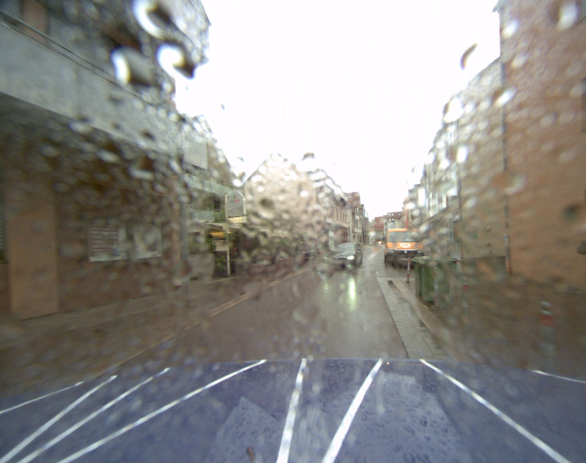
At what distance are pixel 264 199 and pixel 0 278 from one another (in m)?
21.1

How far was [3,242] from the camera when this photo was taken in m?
4.48

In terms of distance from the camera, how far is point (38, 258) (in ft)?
16.0

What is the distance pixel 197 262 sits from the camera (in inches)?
462

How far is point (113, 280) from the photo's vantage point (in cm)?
600

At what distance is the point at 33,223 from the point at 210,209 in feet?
65.6

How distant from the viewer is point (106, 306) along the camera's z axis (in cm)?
581

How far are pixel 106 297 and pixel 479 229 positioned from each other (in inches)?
639

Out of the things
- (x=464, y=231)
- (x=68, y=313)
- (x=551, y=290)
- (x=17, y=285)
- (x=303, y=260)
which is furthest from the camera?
(x=303, y=260)

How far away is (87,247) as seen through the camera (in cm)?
560

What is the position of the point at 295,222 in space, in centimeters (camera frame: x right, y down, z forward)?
(29, -87, 2311)

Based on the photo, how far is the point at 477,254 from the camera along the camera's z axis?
12001mm

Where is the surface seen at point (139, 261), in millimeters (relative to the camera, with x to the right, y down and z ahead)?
(-4287, 842, 6630)

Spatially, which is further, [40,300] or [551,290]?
[551,290]

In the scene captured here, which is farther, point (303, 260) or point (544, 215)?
point (303, 260)

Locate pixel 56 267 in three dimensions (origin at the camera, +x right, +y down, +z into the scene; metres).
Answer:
(-4.98, 0.78, 5.10)

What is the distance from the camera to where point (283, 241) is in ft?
47.7

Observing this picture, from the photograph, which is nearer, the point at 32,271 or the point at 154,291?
the point at 32,271

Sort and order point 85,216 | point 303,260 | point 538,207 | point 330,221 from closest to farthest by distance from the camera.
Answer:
point 85,216 → point 538,207 → point 303,260 → point 330,221

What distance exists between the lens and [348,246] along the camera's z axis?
14387 mm

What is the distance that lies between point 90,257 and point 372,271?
35.3 ft

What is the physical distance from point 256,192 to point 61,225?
2057cm

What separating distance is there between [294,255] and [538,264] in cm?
1229
